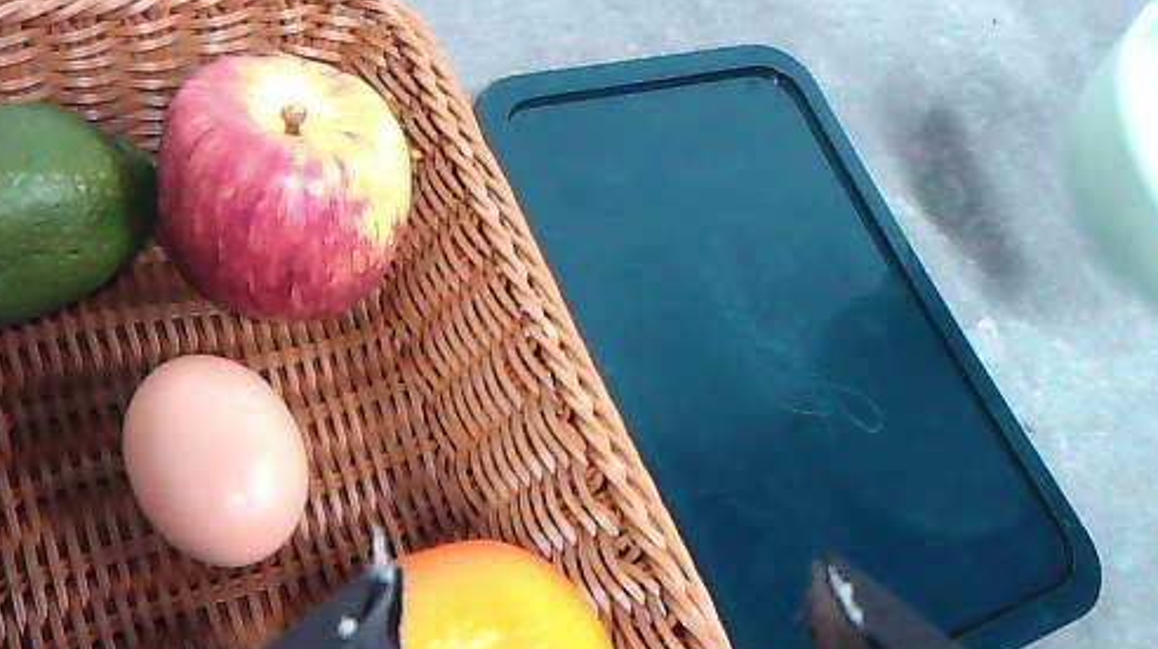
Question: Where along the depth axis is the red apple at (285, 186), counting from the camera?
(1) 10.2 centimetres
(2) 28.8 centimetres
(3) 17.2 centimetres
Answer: (2) 28.8 centimetres

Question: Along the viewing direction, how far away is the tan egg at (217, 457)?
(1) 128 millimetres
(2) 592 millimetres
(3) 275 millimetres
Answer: (3) 275 millimetres

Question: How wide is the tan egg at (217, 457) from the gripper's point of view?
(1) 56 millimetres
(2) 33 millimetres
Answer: (1) 56 millimetres

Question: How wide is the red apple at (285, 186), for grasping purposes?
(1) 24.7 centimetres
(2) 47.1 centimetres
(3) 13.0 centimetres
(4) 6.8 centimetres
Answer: (4) 6.8 centimetres

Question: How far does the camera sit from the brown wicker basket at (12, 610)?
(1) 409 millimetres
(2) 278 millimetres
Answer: (2) 278 millimetres

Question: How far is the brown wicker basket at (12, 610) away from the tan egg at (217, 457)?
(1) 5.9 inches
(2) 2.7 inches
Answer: (2) 2.7 inches

